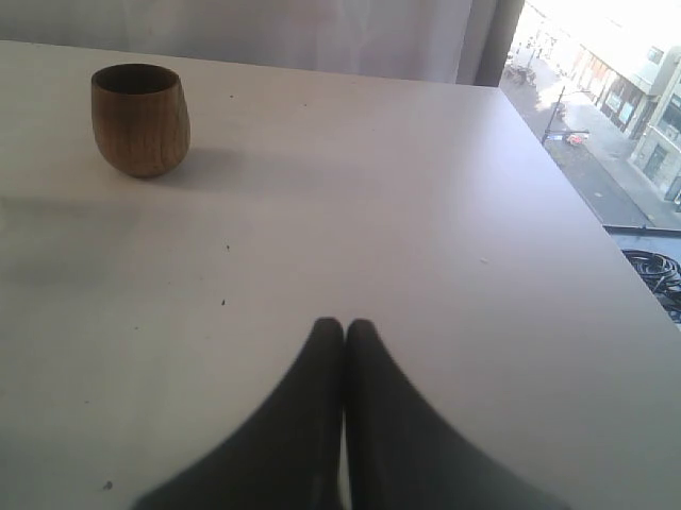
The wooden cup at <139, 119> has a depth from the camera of 41.1 cm.
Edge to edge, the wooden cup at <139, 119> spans 7.5 cm.
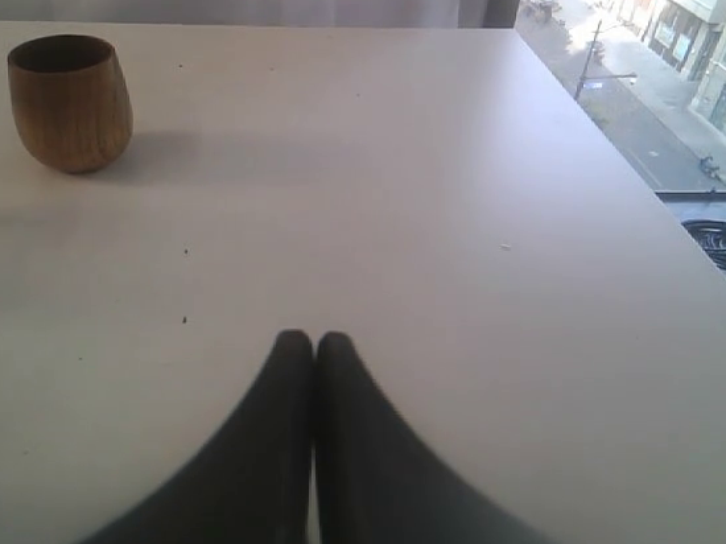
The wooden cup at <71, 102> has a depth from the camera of 41.7 cm.
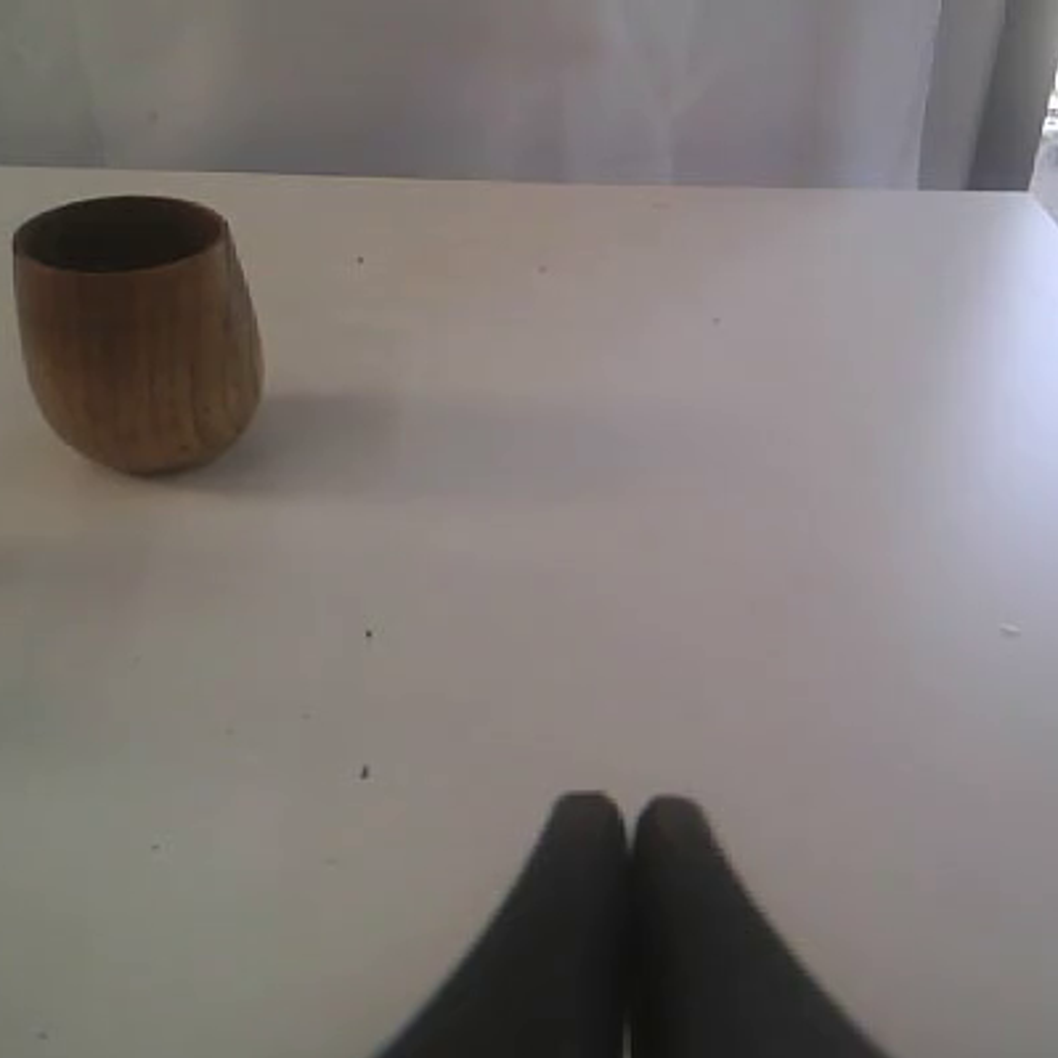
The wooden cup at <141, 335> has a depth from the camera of 41.8 cm.
